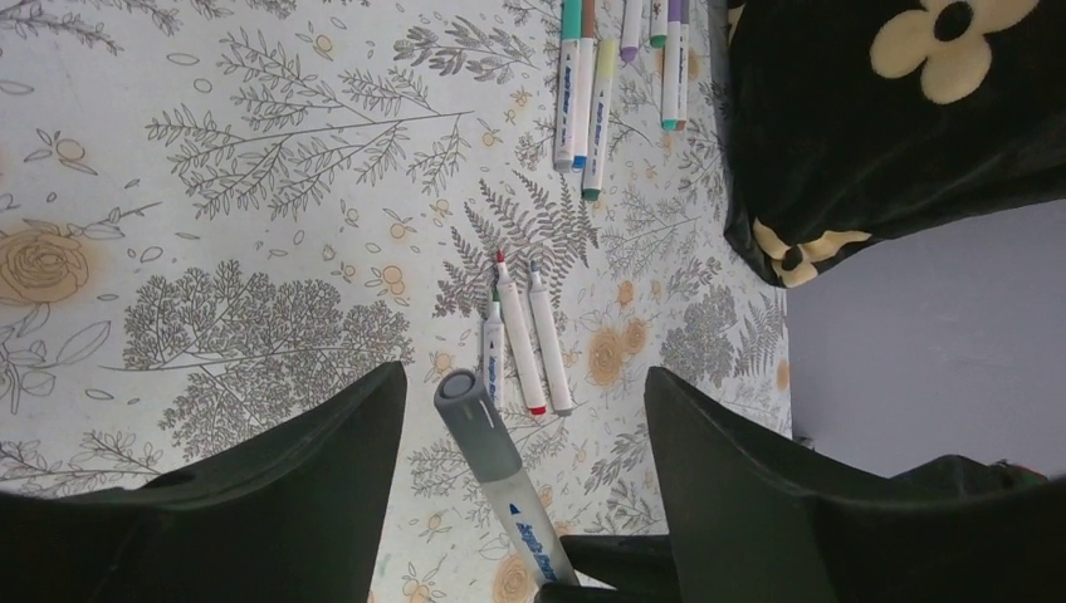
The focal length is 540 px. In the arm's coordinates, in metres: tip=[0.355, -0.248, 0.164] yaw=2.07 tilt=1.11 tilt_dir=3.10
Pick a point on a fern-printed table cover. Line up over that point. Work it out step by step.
Fern-printed table cover: at (275, 162)
Where the gripper would land: (297, 347)
Gap right in the picture: about -0.011 m
Gap up in the picture: about 0.086 m
Picture right, in the arm's axes = (cos(yaw), sin(yaw)) = (cos(2.07), sin(2.07)) = (-0.479, 0.878)
Picture up, in the arm's axes = (-sin(yaw), cos(yaw)) = (-0.878, -0.479)
Move = gap right * picture right + gap up * picture up = -0.011 * (-0.479, 0.878) + 0.086 * (-0.878, -0.479) = (-0.070, -0.051) m
New position = tip + move = (0.355, -0.248) + (-0.070, -0.051) = (0.285, -0.299) m
Length of the move = sqrt((-0.070)^2 + (-0.051)^2) = 0.087 m
Lined up before moving (within 0.02 m)? 0.087 >= 0.02, so no
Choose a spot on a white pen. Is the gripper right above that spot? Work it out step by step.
White pen: at (538, 292)
Where the gripper would land: (297, 347)
Gap right in the picture: about 0.152 m
Gap up in the picture: about 0.030 m
Picture right, in the arm's axes = (cos(yaw), sin(yaw)) = (cos(2.07), sin(2.07)) = (-0.479, 0.878)
Picture up, in the arm's axes = (-sin(yaw), cos(yaw)) = (-0.878, -0.479)
Move = gap right * picture right + gap up * picture up = 0.152 * (-0.479, 0.878) + 0.030 * (-0.878, -0.479) = (-0.099, 0.119) m
New position = tip + move = (0.355, -0.248) + (-0.099, 0.119) = (0.256, -0.129) m
Length of the move = sqrt((-0.099)^2 + 0.119^2) = 0.155 m
Lined up (within 0.02 m)? 0.155 >= 0.02, so no
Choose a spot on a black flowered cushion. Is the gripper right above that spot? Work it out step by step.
Black flowered cushion: at (898, 107)
Where the gripper would land: (297, 347)
Gap right in the picture: about 0.410 m
Gap up in the picture: about 0.183 m
Picture right, in the arm's axes = (cos(yaw), sin(yaw)) = (cos(2.07), sin(2.07)) = (-0.479, 0.878)
Picture up, in the arm's axes = (-sin(yaw), cos(yaw)) = (-0.878, -0.479)
Move = gap right * picture right + gap up * picture up = 0.410 * (-0.479, 0.878) + 0.183 * (-0.878, -0.479) = (-0.357, 0.272) m
New position = tip + move = (0.355, -0.248) + (-0.357, 0.272) = (-0.002, 0.024) m
Length of the move = sqrt((-0.357)^2 + 0.272^2) = 0.449 m
Lined up (within 0.02 m)? 0.449 >= 0.02, so no
